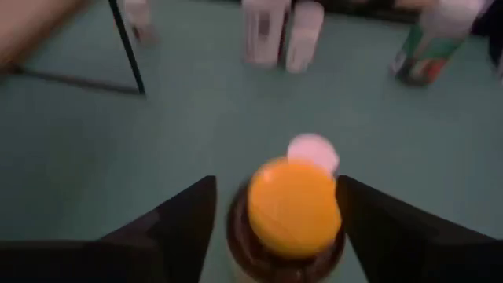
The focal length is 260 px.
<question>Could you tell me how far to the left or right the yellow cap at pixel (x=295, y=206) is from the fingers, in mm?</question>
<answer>Right: 11 mm.</answer>
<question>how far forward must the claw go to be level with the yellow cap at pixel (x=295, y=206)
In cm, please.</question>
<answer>~1.3 cm.</answer>
